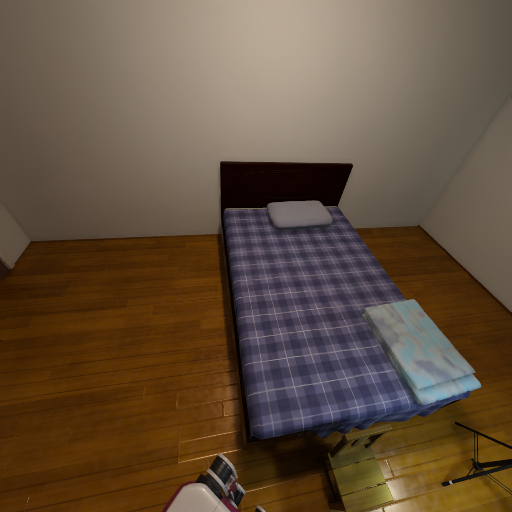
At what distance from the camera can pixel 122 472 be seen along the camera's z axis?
1.304 m

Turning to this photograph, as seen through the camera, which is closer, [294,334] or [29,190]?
[294,334]

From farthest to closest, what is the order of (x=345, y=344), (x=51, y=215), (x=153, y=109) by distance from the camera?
(x=51, y=215) → (x=153, y=109) → (x=345, y=344)

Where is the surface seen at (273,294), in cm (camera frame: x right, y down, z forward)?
(12.7, 28.0, 172.8)

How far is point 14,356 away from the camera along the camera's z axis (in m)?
1.672

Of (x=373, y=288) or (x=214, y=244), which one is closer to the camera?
(x=373, y=288)

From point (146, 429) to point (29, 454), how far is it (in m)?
0.609

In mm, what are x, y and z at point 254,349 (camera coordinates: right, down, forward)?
(-9, 561, 1424)

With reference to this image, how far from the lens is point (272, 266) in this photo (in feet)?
6.323

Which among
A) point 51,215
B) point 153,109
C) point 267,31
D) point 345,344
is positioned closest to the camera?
point 345,344

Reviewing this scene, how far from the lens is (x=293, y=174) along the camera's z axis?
237.7 cm

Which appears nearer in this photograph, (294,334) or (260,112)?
(294,334)

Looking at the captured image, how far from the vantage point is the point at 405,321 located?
1.582 meters

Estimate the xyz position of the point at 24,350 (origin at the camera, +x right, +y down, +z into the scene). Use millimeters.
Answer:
(-1664, 679, 1706)

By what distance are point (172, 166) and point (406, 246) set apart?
2854mm

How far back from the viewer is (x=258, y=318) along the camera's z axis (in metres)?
1.575

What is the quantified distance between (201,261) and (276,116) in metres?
1.523

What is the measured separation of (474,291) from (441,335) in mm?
1510

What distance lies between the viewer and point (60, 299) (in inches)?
79.51

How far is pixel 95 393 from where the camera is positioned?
1557 millimetres

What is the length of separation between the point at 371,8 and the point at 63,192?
2856mm

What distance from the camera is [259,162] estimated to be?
225.7 cm

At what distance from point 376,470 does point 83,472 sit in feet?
5.093
